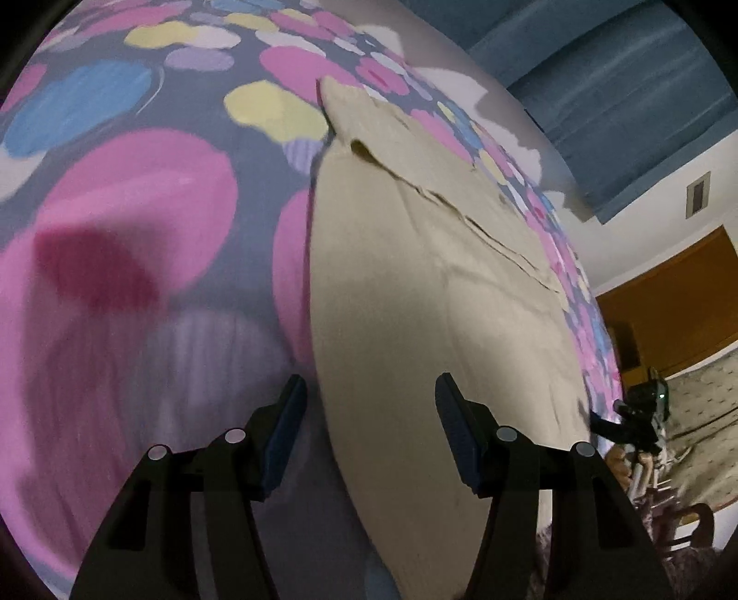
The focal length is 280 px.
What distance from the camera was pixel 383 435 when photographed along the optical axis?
0.121 m

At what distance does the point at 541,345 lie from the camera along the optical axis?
0.867 ft

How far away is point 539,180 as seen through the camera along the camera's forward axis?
98.4 cm

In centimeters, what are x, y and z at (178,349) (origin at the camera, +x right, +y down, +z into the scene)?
(-7.2, 1.6, 8.8)

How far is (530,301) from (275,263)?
29.2 centimetres

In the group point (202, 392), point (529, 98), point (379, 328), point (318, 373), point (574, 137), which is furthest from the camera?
point (574, 137)

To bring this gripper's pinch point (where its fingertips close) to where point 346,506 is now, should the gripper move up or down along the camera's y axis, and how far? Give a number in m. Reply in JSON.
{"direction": "down", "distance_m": 0.052}

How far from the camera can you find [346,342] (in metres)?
0.130

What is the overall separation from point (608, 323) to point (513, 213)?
213.1cm

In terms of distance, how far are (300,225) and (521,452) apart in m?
0.140

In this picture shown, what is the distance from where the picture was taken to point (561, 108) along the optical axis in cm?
57.9

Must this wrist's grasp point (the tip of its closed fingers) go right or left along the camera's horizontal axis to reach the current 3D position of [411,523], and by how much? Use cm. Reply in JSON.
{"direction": "right", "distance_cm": 2.0}

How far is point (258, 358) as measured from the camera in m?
0.107

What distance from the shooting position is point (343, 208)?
0.538 ft

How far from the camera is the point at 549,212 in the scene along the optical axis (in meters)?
0.860

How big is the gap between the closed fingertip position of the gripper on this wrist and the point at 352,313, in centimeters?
3.4

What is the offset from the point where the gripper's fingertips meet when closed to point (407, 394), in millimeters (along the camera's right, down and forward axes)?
(19, 9, 6)

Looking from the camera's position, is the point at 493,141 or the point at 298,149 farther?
the point at 493,141

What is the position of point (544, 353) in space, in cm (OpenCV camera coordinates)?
(19.0, 5.0, 26.3)

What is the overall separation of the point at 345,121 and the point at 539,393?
0.310 m

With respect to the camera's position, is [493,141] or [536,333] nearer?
[536,333]

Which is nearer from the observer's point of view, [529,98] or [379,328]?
[379,328]

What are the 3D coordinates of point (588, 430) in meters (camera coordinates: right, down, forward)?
(0.335, 0.189, 0.306)

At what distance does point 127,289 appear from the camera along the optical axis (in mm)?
80

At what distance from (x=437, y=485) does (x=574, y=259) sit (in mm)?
1023

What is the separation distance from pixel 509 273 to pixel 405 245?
0.174 metres

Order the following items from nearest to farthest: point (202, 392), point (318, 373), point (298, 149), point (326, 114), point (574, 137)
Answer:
point (202, 392), point (318, 373), point (298, 149), point (326, 114), point (574, 137)
